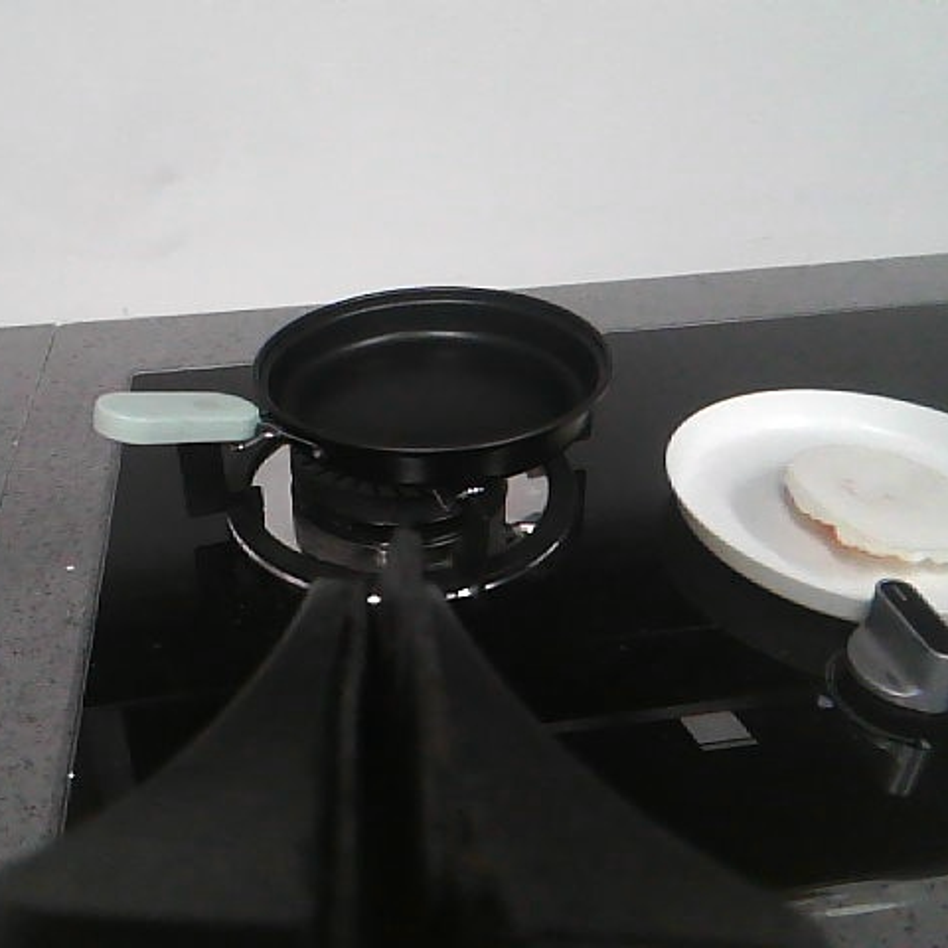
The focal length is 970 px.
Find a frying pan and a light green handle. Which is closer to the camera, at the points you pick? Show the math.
Frying pan: pixel (433, 378), depth ≈ 50.1 cm
Light green handle: pixel (170, 415), depth ≈ 36.4 cm
Compare the depths: 36.4 < 50.1
Closer to the camera: light green handle
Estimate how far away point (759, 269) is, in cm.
78.1
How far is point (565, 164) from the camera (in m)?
0.709
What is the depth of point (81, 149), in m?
0.652
